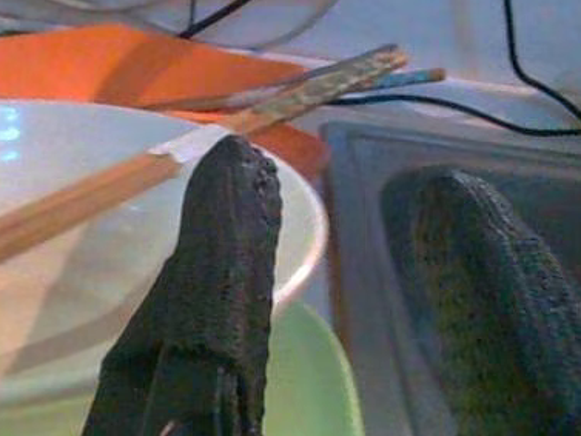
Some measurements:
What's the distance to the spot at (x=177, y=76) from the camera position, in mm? Somewhere near 422 millimeters.
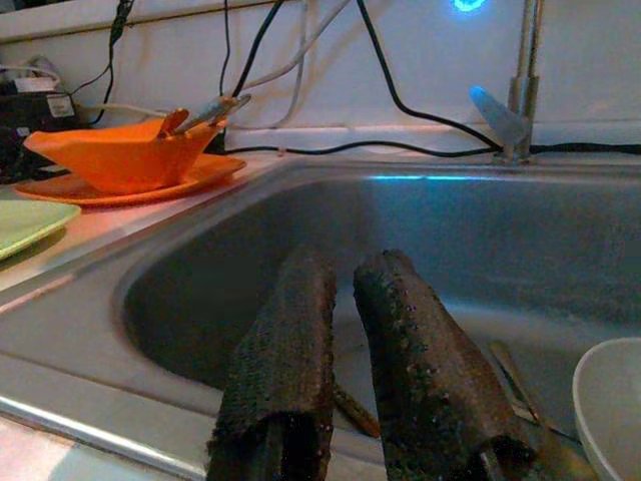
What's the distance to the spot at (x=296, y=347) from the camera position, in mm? Somewhere near 64 millimeters.
